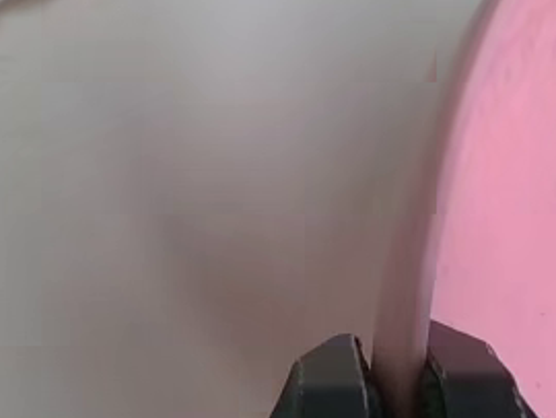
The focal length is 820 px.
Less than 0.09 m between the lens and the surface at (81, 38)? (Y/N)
N
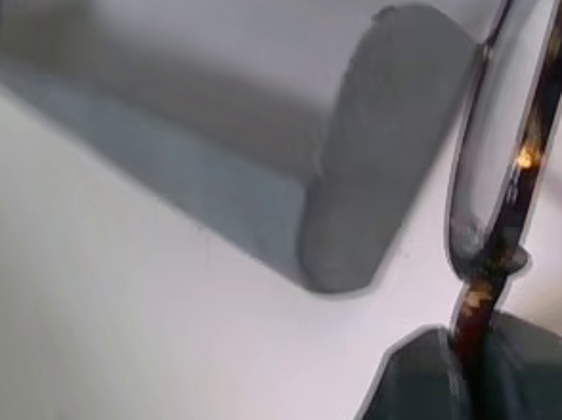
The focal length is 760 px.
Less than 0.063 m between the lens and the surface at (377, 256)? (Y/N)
N
